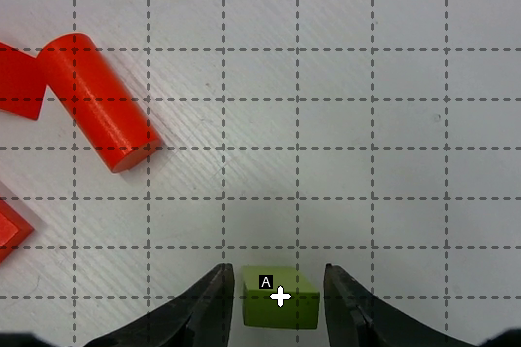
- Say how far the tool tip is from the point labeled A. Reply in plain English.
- Estimated at 2.4 centimetres.
